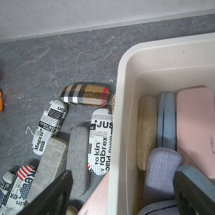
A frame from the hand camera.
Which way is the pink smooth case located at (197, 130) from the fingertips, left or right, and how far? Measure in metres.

right: 0.143 metres

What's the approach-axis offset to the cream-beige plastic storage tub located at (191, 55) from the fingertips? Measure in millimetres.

about 142 millimetres

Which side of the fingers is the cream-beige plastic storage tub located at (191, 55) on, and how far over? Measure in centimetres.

right: 10.4 centimetres

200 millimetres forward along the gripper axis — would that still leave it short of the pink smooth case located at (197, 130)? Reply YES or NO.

NO

